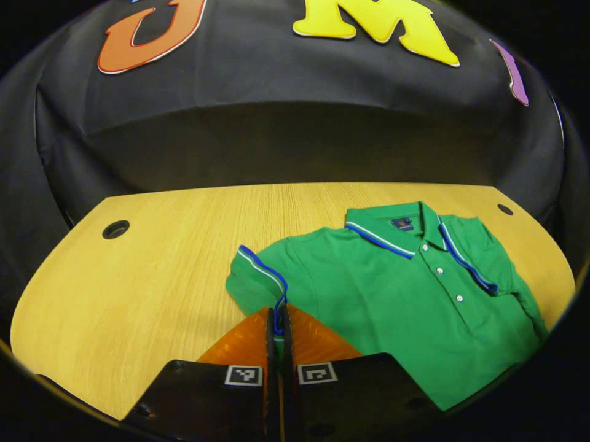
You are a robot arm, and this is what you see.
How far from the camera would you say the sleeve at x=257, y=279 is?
~18.4 cm

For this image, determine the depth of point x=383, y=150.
~30.8 cm

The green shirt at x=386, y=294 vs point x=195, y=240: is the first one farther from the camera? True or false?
false

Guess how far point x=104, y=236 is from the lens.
~21.3 cm

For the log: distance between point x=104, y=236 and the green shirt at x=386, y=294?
~41.9 cm

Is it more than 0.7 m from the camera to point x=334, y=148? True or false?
false

